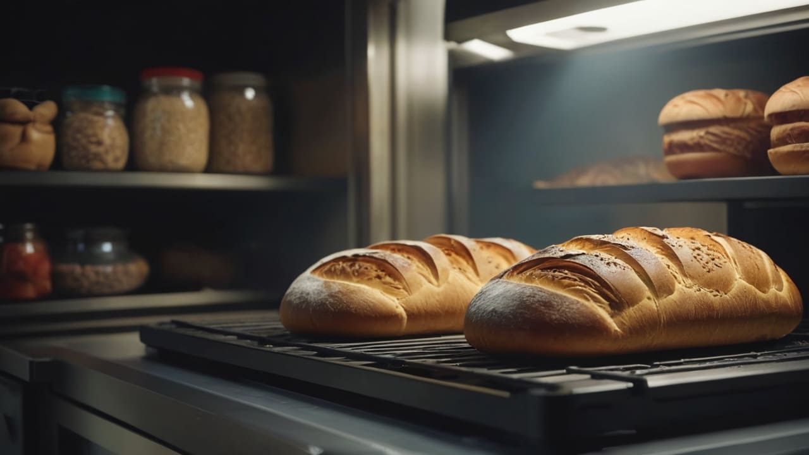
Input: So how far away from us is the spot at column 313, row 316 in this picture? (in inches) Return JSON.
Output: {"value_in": 58.8}
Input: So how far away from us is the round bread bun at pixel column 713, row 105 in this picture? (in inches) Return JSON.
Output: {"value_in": 64.3}
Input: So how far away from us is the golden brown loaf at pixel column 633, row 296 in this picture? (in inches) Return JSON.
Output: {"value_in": 52.4}
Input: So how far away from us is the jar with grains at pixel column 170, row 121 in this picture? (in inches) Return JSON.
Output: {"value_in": 77.8}
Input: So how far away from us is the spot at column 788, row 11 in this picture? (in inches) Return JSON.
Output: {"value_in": 63.5}
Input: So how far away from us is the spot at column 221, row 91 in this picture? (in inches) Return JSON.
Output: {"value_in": 81.2}
